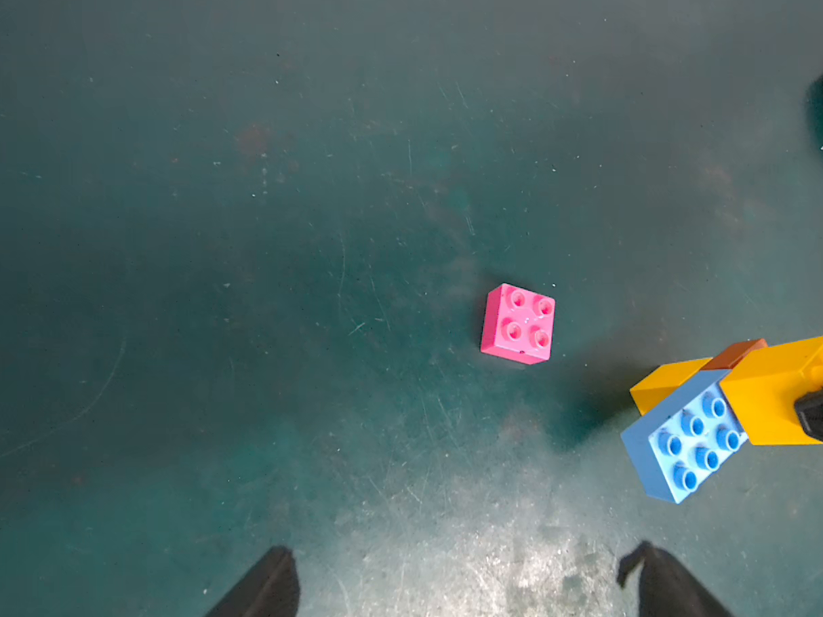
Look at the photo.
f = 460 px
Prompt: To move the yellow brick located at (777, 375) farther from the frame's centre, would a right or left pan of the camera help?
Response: left

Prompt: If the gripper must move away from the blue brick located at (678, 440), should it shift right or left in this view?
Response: left

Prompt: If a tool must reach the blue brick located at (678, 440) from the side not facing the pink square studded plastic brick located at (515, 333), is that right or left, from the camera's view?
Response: right

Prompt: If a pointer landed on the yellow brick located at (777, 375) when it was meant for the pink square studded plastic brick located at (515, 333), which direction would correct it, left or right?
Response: left

